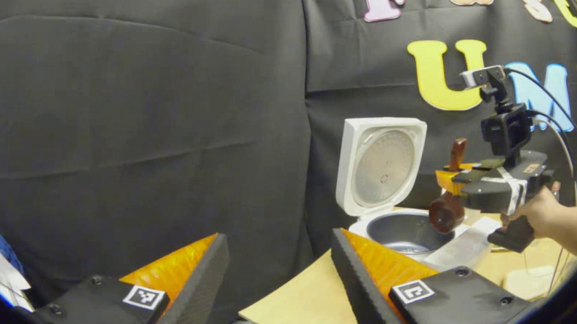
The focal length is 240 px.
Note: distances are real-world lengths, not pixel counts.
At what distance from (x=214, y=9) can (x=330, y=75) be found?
65.1cm

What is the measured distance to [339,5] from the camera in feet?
3.217

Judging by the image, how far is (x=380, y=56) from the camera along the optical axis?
0.894 metres

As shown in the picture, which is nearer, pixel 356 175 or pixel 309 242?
pixel 356 175

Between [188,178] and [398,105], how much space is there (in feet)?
2.863

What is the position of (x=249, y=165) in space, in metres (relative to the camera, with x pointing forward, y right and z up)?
(0.885, -0.151, -0.019)

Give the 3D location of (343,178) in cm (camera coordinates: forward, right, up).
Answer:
(52.7, 12.6, -4.5)

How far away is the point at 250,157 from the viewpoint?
2.914 ft

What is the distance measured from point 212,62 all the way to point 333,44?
26.49 inches

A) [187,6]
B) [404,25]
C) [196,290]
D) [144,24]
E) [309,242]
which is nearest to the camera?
[196,290]

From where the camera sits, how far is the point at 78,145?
395 mm

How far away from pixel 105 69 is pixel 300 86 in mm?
895

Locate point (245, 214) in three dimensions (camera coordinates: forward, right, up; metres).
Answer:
(0.895, -0.167, -0.242)

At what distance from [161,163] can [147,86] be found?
9.92 inches

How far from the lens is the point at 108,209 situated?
47.4 centimetres

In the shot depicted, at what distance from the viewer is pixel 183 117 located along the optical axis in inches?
25.17

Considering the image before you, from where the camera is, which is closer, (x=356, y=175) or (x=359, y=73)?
(x=356, y=175)

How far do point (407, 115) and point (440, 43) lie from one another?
39.9 cm

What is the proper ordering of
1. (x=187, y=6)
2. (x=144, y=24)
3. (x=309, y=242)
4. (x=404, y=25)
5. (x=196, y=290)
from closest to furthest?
(x=196, y=290)
(x=144, y=24)
(x=187, y=6)
(x=404, y=25)
(x=309, y=242)

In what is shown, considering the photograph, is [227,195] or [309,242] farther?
[309,242]

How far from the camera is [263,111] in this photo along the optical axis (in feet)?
3.011

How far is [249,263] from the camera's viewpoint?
3.077 feet

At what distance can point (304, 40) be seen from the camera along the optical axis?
1.102m
